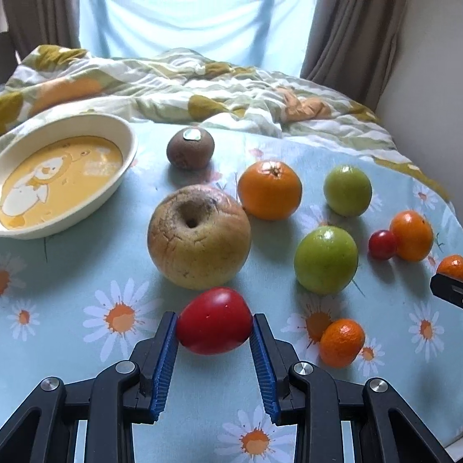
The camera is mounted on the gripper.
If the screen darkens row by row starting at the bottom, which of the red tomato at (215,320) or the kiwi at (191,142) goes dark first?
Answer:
the red tomato
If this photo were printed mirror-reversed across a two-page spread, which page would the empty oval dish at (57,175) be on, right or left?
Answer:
right
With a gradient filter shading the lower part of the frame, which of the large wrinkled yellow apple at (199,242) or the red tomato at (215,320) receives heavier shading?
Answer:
the red tomato
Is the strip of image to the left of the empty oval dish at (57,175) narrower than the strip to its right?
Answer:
yes
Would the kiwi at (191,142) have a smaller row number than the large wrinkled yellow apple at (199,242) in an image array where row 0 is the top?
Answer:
yes
